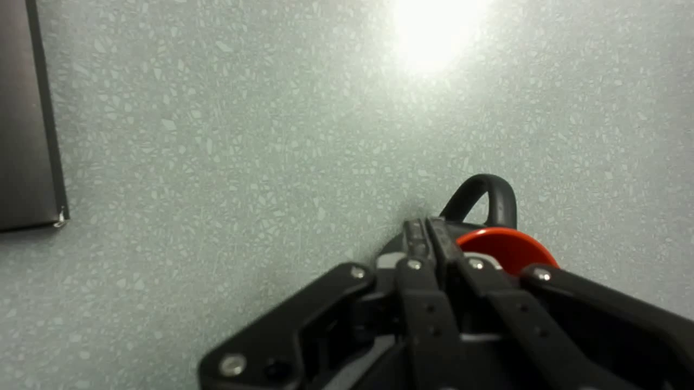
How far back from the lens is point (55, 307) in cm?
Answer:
About 22.3 cm
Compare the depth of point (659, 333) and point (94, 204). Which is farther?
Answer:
Point (94, 204)
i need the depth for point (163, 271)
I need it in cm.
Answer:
About 23.7 cm
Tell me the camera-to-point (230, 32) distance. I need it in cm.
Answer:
About 24.1 cm
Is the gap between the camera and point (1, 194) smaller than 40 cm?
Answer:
Yep
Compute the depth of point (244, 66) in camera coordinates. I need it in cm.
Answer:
About 24.3 cm
